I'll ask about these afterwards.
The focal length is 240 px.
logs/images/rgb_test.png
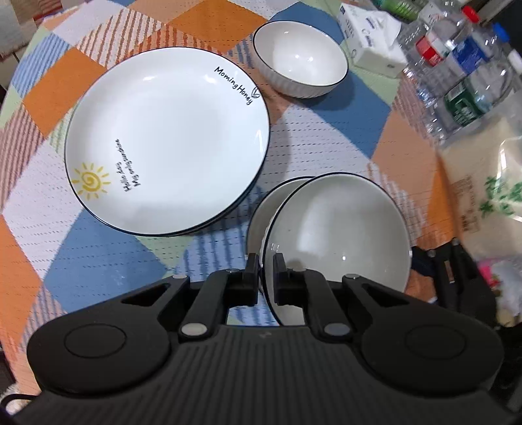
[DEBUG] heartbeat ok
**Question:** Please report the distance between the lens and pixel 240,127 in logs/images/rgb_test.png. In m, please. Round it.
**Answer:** about 0.23 m

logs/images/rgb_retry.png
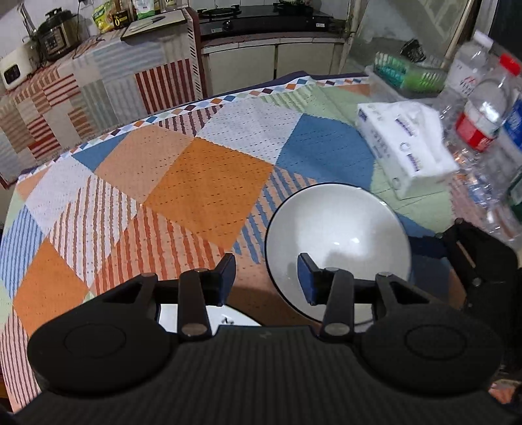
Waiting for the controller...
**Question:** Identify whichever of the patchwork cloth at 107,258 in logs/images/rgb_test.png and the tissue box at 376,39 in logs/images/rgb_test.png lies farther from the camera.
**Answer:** the tissue box

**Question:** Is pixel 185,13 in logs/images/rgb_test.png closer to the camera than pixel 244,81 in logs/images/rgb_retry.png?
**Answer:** yes

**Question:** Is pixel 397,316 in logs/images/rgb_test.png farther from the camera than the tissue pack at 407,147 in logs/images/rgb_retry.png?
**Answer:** no

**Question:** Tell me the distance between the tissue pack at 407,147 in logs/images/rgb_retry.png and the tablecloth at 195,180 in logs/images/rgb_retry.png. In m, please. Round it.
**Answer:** about 0.26 m

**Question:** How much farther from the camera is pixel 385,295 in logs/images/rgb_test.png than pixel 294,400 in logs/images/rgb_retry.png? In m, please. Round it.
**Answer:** 0.04 m

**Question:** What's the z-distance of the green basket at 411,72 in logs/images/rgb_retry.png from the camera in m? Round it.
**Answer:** about 0.28 m

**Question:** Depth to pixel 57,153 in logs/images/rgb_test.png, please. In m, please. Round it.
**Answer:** about 0.21 m

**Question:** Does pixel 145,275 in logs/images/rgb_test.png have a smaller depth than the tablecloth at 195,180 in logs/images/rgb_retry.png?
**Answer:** yes

